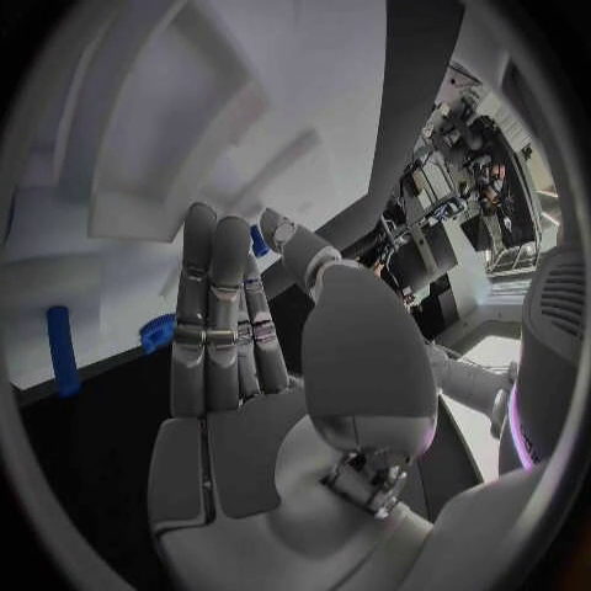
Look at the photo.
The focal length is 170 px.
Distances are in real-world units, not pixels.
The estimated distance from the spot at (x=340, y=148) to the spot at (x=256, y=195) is 67 mm.
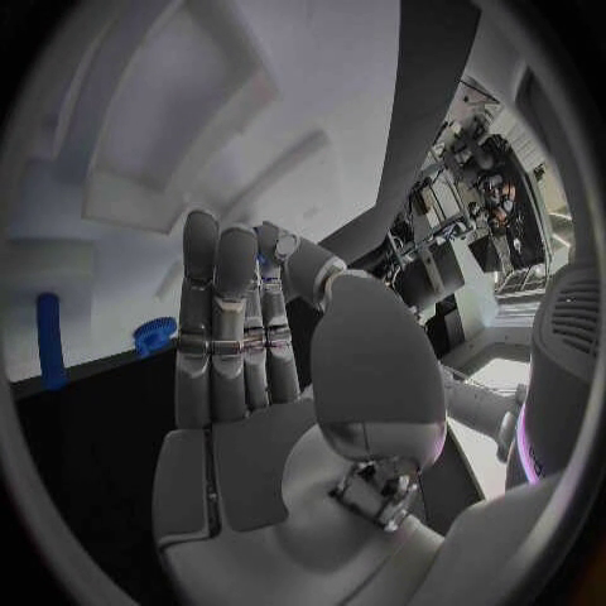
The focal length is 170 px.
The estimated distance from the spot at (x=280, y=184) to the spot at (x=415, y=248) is 1213 mm.
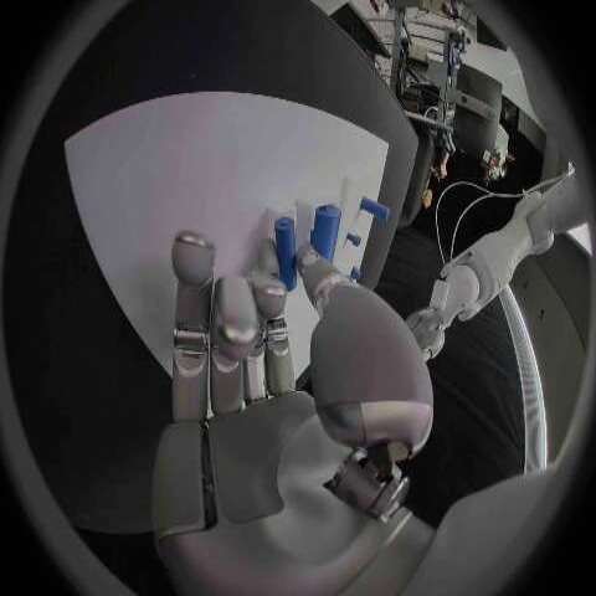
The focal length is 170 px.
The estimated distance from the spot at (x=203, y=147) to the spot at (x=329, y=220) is 101 mm.
